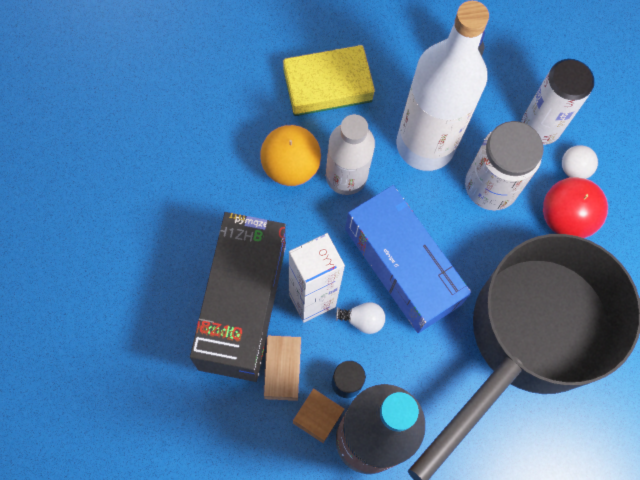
From this vantage point, how far off is the spot at pixel <592, 154>? Answer: 1.073 meters
What distance is the pot near <545, 326> from the camera at? Answer: 1.043 meters
Please estimate how far the can near <559, 98> lies from the box near <314, 277>. Answer: 0.368 meters
